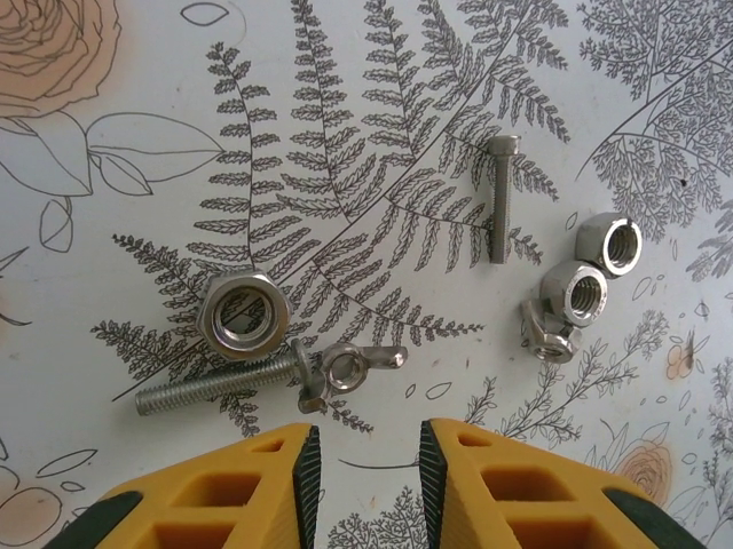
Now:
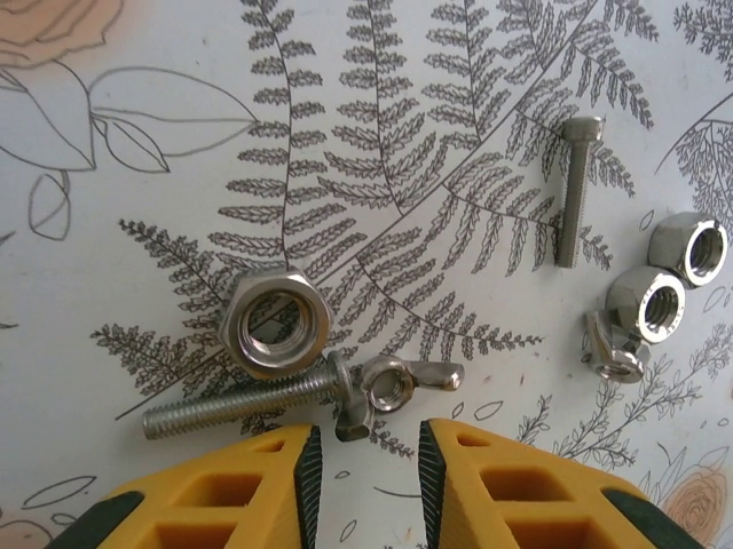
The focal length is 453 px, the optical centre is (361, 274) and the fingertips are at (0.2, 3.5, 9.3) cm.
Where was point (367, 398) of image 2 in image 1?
[326, 378]
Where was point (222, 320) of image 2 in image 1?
[199, 314]
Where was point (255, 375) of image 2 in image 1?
[228, 359]
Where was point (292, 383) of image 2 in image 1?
[260, 366]
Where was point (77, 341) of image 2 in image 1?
[80, 335]
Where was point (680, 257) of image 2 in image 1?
[600, 251]
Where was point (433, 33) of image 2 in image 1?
[369, 73]
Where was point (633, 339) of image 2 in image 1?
[567, 325]
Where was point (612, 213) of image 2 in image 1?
[539, 215]
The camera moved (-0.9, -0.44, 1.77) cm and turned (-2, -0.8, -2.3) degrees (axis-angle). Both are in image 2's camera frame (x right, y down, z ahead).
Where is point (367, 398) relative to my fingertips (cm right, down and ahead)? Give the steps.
Same point in image 1: (326, 378)
Lens distortion: small
With the camera's turn undone = (326, 378) rotated by (2, 0.8, 2.3) degrees = (329, 360)
Disparity in x = 329 − 367 = -38 px
Pixels from centre = 329 − 361 = -32 px
Depth = (focal length × move right − pixels from centre × move ahead) / disparity = (453 × (-0.9) − (-32) × 1.77) / (-38) = (-407.7 − (-56.64)) / (-38) = -351.06 / (-38) = 9.2 cm
Right of the camera = (x − centre x) × depth / focal length = (367 − 361) × 9.2 / 453 = 0.1 cm
Down from the camera = (y − centre y) × depth / focal length = (398 − 274) × 9.2 / 453 = 2.5 cm
From the fingertips = (right, down, depth) − fingertips = (0.1, 2.5, 9.2) − (0.2, 3.5, 9.3) = (-0.1, -1.0, -0.1) cm
Between the fingers? yes
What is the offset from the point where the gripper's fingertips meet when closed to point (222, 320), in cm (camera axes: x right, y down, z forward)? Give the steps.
Same point in image 1: (199, 314)
Lens distortion: small
With the camera's turn undone = (199, 314) rotated by (2, 0.8, 2.3) degrees = (205, 292)
Disparity in y = 292 − 320 = -28 px
Pixels from centre = 292 − 274 = 18 px
Depth = (focal length × move down − pixels from centre × move ahead) / disparity = (453 × (-0.44) − 18 × 1.77) / (-28) = (-199.32 − 31.86) / (-28) = -231.18 / (-28) = 8.3 cm
Right of the camera = (x − centre x) × depth / focal length = (222 − 361) × 8.3 / 453 = -2.5 cm
Down from the camera = (y − centre y) × depth / focal length = (320 − 274) × 8.3 / 453 = 0.8 cm
From the fingertips = (right, down, depth) − fingertips = (-2.5, 0.8, 8.3) − (0.2, 3.5, 9.3) = (-2.7, -2.7, -1.0) cm
Between the fingers? no
